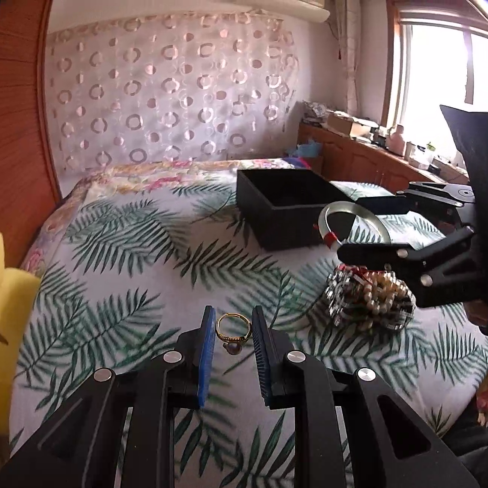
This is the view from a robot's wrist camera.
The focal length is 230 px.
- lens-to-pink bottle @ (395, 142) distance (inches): 49.4
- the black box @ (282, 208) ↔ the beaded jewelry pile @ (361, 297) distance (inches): 4.6
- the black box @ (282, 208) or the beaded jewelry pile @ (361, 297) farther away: black box
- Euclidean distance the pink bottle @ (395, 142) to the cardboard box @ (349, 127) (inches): 15.4
